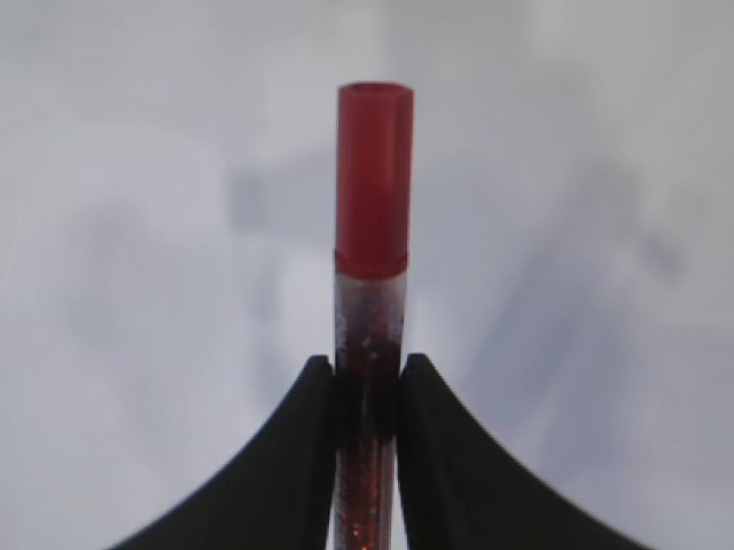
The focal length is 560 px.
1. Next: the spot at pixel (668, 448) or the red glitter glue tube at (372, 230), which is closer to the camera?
red glitter glue tube at (372, 230)
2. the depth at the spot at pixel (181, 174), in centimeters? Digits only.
22.8
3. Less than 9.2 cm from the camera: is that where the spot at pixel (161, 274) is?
Nope
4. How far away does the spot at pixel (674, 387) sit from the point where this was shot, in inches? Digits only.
8.9
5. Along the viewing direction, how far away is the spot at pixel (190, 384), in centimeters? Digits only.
22.9
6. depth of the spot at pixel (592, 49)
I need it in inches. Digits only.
8.8
